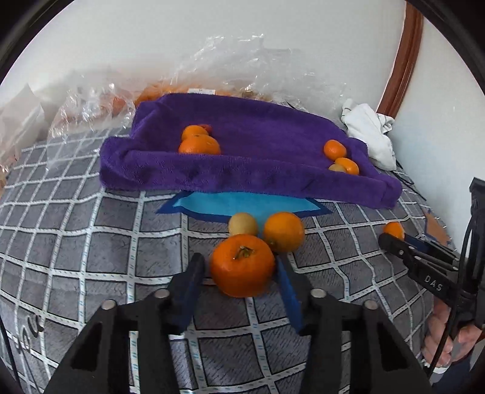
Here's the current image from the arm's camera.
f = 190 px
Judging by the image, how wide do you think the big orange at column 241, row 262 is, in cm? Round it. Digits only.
4
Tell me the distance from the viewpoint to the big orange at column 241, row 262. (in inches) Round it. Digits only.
4
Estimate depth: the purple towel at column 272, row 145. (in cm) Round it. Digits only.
26
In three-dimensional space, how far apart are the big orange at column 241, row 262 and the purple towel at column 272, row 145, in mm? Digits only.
202
